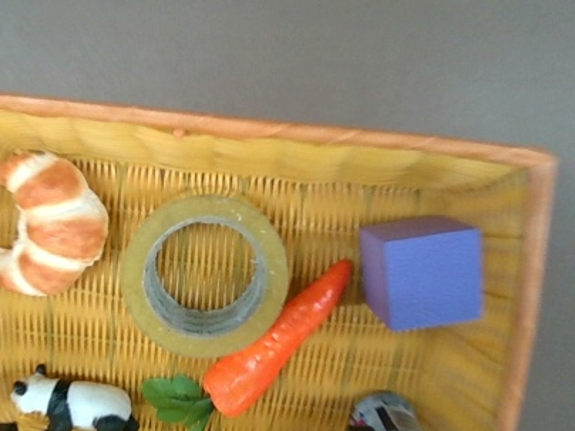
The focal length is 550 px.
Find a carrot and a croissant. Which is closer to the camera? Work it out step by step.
Carrot: pixel (278, 337), depth ≈ 39.3 cm
Croissant: pixel (50, 225), depth ≈ 35.5 cm
Compare the depths: 35.5 < 39.3
Closer: croissant
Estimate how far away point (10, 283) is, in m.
0.38
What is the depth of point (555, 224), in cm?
40.9
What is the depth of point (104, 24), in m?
0.38
